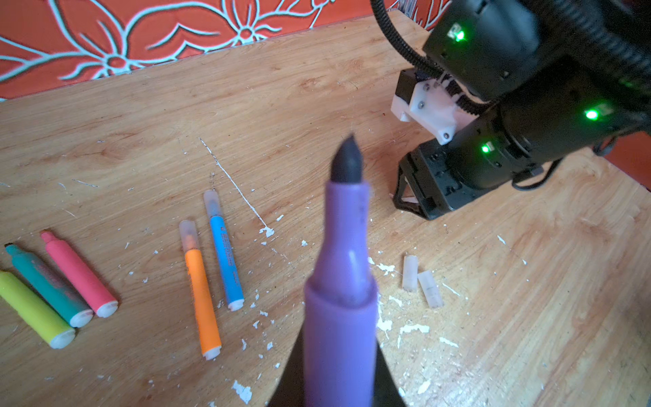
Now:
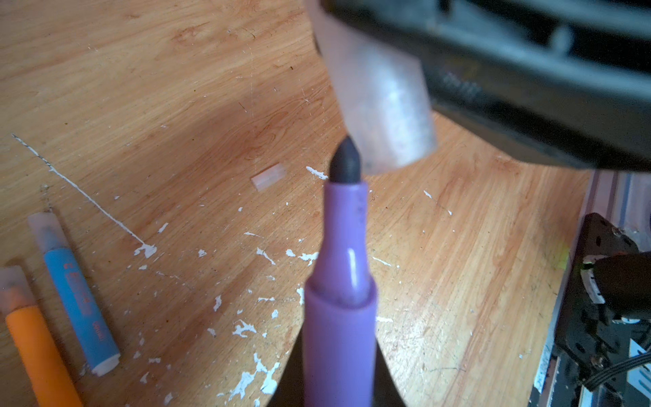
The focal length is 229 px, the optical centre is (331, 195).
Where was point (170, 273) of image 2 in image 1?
[281, 252]
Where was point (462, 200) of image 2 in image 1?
[539, 253]
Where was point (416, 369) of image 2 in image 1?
[479, 401]
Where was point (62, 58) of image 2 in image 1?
[232, 93]
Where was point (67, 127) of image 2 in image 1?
[229, 138]
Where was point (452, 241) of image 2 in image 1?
[526, 290]
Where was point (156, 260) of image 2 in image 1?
[272, 240]
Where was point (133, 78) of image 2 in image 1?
[272, 110]
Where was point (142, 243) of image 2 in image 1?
[265, 226]
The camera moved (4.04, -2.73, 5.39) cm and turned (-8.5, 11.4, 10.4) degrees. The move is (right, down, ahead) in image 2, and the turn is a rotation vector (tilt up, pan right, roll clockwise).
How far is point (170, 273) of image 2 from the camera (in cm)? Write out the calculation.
In image 1: (281, 252)
Lens distortion: small
Without the rotation = (281, 252) rotated by (8.5, -11.4, -10.4) degrees = (242, 232)
Shift in x = 242 − 170 = 72 px
Pixels from centre = 242 − 331 = -89 px
Depth = (focal length × move right − pixels from centre × move ahead) / shift = (229 × 4.04 − (-89) × 5.39) / 72 = (925.16 − (-479.71)) / 72 = 1404.87 / 72 = 19.5 cm
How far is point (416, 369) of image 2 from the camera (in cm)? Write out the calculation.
In image 1: (479, 401)
Lens distortion: small, but non-square pixels can throw off triangulation
Depth by eye ≈ 20.8 cm
